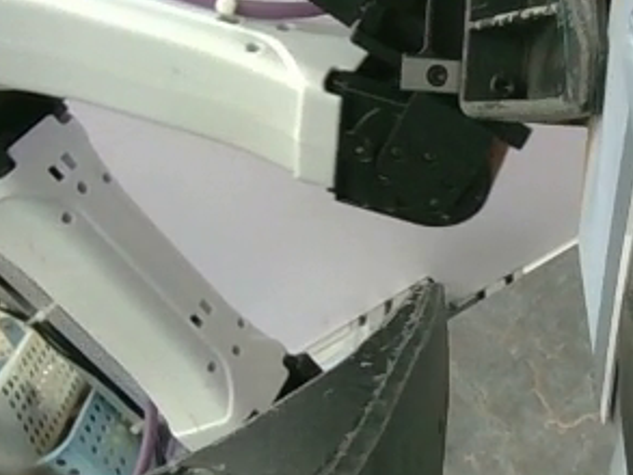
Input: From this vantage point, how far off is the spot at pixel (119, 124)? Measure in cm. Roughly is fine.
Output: Roughly 84 centimeters
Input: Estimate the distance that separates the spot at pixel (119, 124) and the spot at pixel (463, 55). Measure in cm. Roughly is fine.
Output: Roughly 63 centimeters
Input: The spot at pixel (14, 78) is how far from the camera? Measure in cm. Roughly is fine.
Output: Roughly 43 centimeters
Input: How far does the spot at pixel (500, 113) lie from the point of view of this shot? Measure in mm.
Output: Roughly 228 millimeters
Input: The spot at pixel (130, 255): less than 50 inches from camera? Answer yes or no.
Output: Yes
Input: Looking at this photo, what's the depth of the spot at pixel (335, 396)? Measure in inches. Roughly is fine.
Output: Roughly 4 inches
